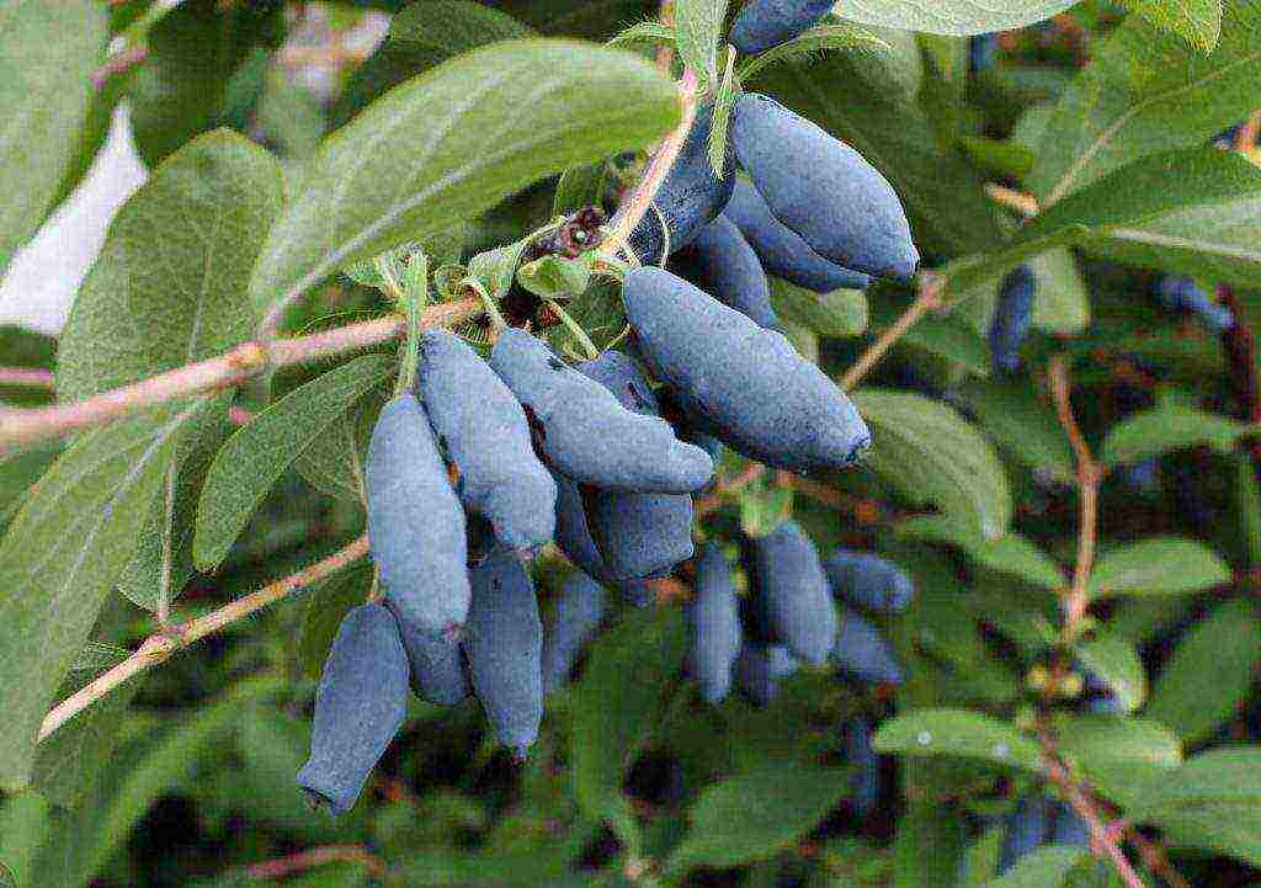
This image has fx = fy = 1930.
1. Measure longest side of the elongated blue fruit at (741, 378).
2.8 cm.
2. Set the gripper width for the elongated blue fruit at (741, 378): how wide is it?
1.2 cm.
3. Can you tell how far the elongated blue fruit at (741, 378) is from the camera?
18.7 cm.
4. The green leaf at (458, 150) and the thin twig at (198, 632): which of them is farther from the lens?
The thin twig.
